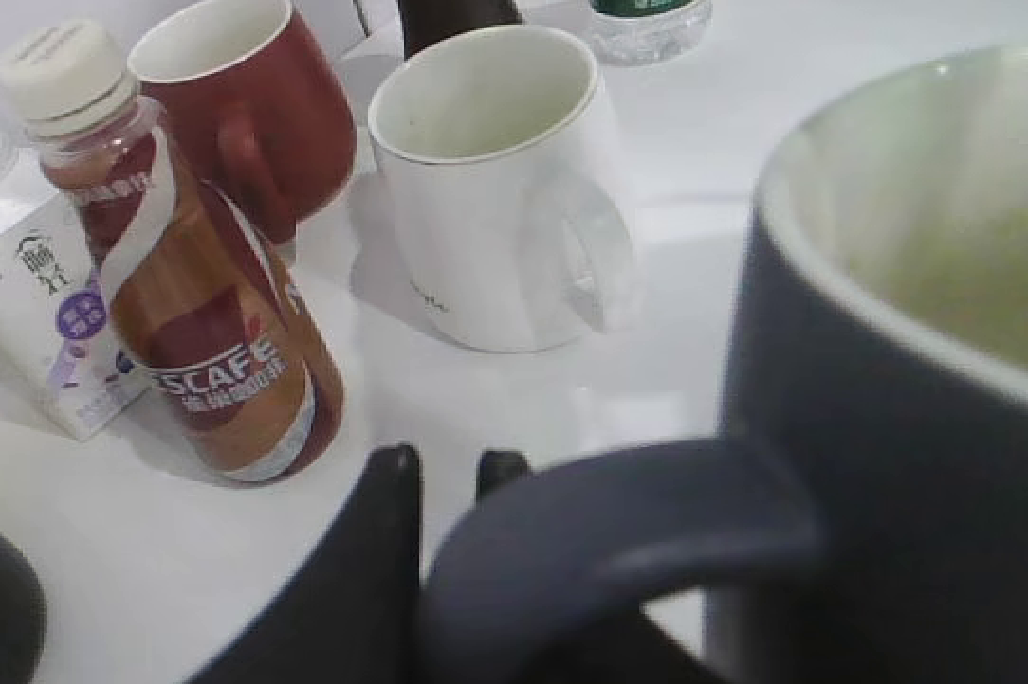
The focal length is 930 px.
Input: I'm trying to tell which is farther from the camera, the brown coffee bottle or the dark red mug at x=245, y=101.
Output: That would be the dark red mug.
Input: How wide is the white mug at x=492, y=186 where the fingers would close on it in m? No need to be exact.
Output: My estimate is 0.08 m.
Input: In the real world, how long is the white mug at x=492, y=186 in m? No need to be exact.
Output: Roughly 0.12 m.
